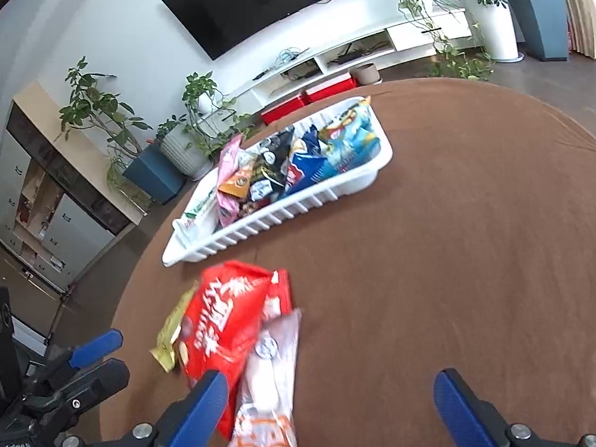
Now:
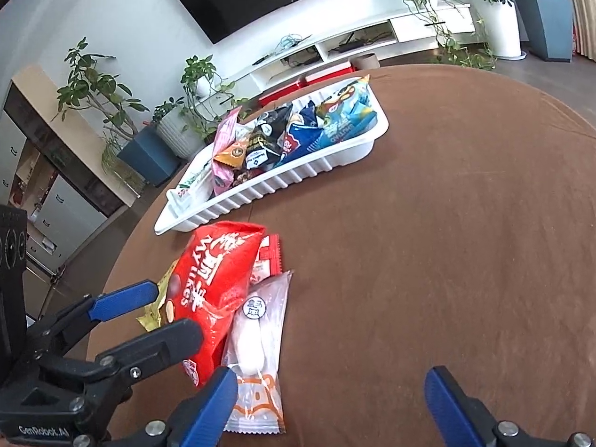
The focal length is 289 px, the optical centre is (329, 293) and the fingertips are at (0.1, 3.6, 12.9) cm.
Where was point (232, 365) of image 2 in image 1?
[247, 405]
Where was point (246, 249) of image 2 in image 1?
[255, 294]
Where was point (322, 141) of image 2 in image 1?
[326, 170]
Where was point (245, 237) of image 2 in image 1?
[253, 282]
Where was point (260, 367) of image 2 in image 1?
[274, 407]
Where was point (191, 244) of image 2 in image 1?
[201, 286]
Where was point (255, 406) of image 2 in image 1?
[271, 444]
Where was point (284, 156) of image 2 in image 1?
[288, 188]
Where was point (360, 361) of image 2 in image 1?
[371, 401]
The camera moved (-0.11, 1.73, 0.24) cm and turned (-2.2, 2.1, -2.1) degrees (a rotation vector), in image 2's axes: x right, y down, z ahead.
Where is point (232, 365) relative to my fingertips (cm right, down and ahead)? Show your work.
Match in image 1: (247, 405)
Lens distortion: too large to triangulate
Depth: about 15.6 cm
Right of the camera: about -5.6 cm
Down from the camera: about 4.1 cm
Offset = (right, down, depth) - fingertips = (-5.6, 4.1, 15.6) - (0.1, 3.6, 12.9) = (-5.7, 0.5, 2.7) cm
Would closing now pinch that exact spot? no
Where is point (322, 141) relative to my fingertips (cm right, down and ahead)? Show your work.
Match in image 1: (326, 170)
Lens distortion: too large to triangulate
Depth: about 23.6 cm
Right of the camera: about -0.6 cm
Down from the camera: about -13.8 cm
Offset = (right, down, depth) - fingertips = (-0.6, -13.8, 23.6) - (0.1, 3.6, 12.9) = (-0.7, -17.4, 10.7) cm
Would closing now pinch that exact spot? no
